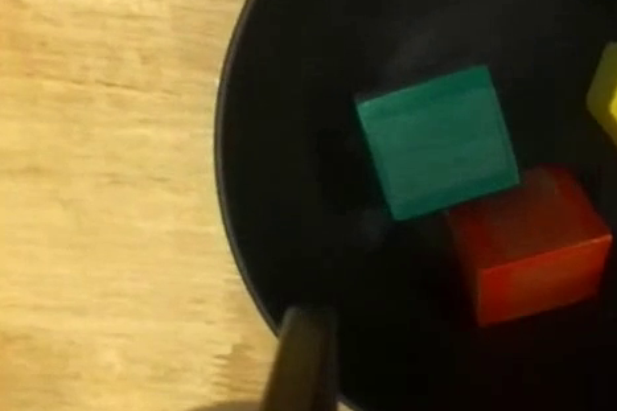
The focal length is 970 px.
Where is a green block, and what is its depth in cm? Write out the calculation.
Pixel: (436, 134)
Opposite edges: (374, 163), (504, 124)
Apparent size = √((504 - 374)² + (163 - 124)²) = 136 px
Real size ≈ 3.9 cm
Depth = focal length × real size / apparent size = 970 × 3.9 / 136 = 27.8 cm
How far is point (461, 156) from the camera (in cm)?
27.8
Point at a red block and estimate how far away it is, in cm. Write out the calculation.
Pixel: (530, 233)
Opposite edges: (461, 262), (603, 221)
Apparent size = √((603 - 461)² + (262 - 221)²) = 148 px
Real size ≈ 4.4 cm
Depth = focal length × real size / apparent size = 970 × 4.4 / 148 = 28.8 cm
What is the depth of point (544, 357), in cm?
29.3
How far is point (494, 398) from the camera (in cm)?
28.0
